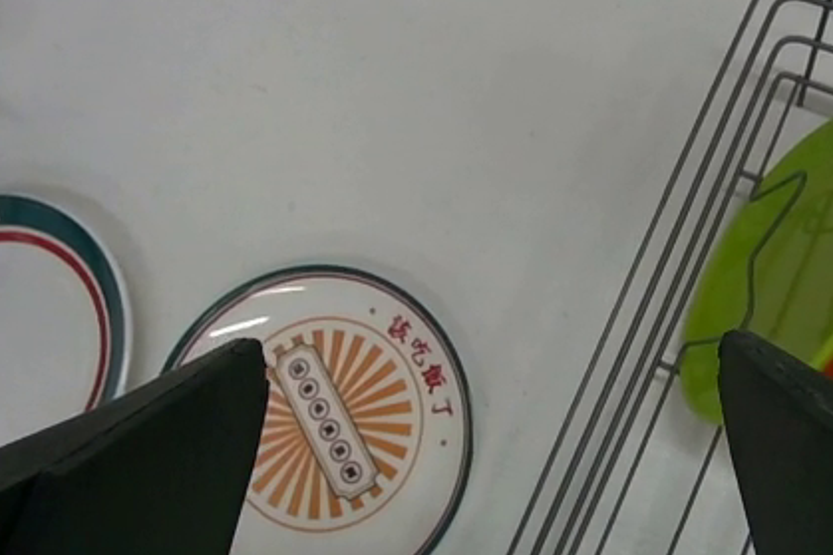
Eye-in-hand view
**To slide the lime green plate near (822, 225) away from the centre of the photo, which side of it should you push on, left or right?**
left

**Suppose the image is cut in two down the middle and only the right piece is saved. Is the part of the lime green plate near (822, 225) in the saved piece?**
yes

